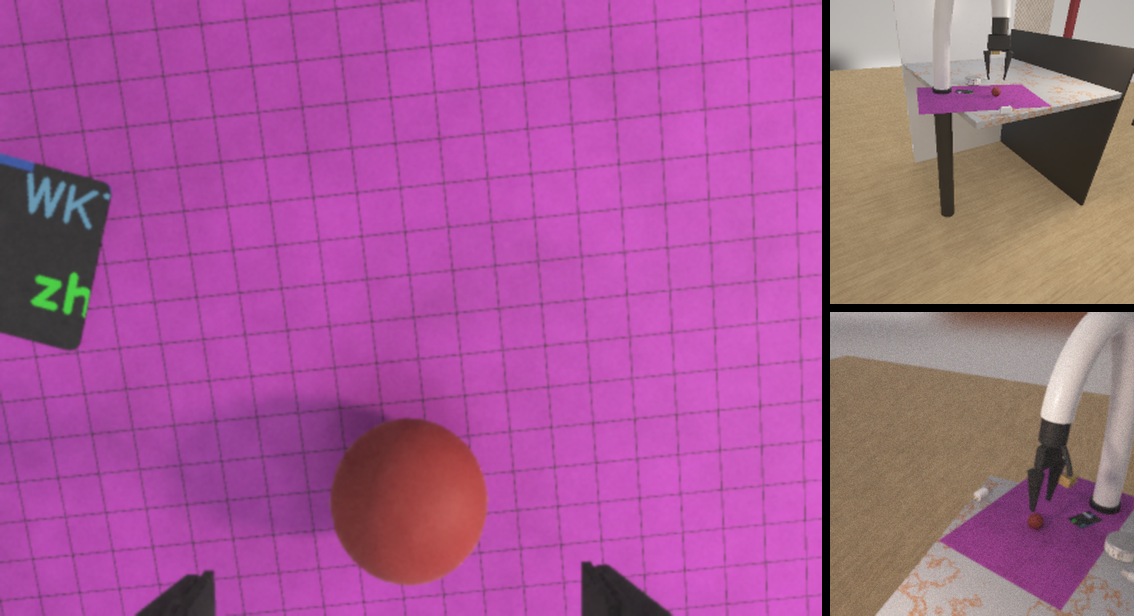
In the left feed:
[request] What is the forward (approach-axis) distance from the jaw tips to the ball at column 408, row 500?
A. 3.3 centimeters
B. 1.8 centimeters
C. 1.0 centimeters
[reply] A
